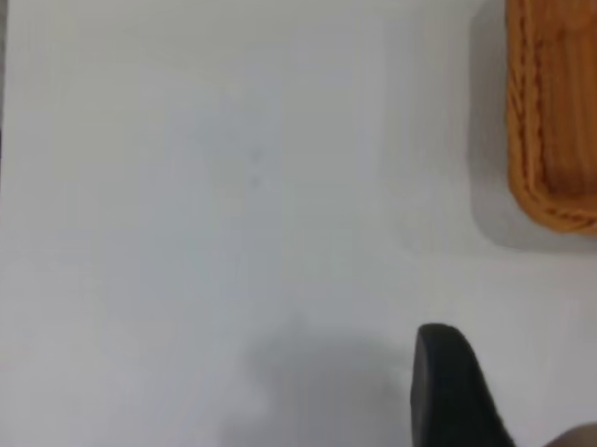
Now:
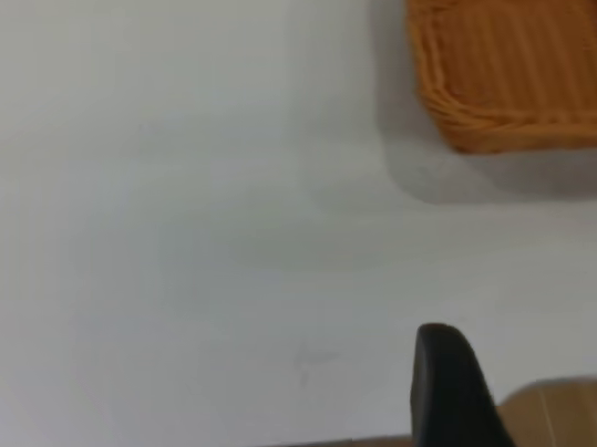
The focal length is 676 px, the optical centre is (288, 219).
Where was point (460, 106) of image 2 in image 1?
[546, 204]
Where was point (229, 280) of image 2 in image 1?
[319, 308]
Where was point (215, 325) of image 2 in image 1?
[305, 348]
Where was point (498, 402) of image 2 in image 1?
[547, 439]
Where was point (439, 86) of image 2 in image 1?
[530, 182]
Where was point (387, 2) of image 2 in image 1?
[489, 24]
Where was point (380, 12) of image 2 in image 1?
[481, 36]
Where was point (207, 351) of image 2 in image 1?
[298, 370]
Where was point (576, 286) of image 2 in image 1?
out of view
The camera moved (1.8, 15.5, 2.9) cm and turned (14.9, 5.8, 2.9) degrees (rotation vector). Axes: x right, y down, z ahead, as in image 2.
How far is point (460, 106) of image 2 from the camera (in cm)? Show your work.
In image 1: (546, 204)
Lens distortion: small
With the camera's turn undone = (546, 204) rotated by (-14.9, -5.8, -2.9) degrees = (479, 369)
Shift in y = 369 - 106 = 263 px
Pixels from centre = 369 - 219 = 150 px
Depth = (focal length × move down - pixels from centre × move ahead) / shift = (676 × 15.5 - 150 × 2.9) / 263 = (10478 - 435) / 263 = 10043 / 263 = 38.2 cm
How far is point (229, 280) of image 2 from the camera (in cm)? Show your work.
In image 1: (319, 308)
Lens distortion: small
With the camera's turn undone = (319, 308) rotated by (-14.9, -5.8, -2.9) degrees = (259, 498)
Shift in y = 498 - 280 = 218 px
Pixels from centre = 498 - 219 = 279 px
Depth = (focal length × move down - pixels from centre × move ahead) / shift = (676 × 15.5 - 279 × 2.9) / 218 = (10478 - 809.1) / 218 = 9668.9 / 218 = 44.4 cm
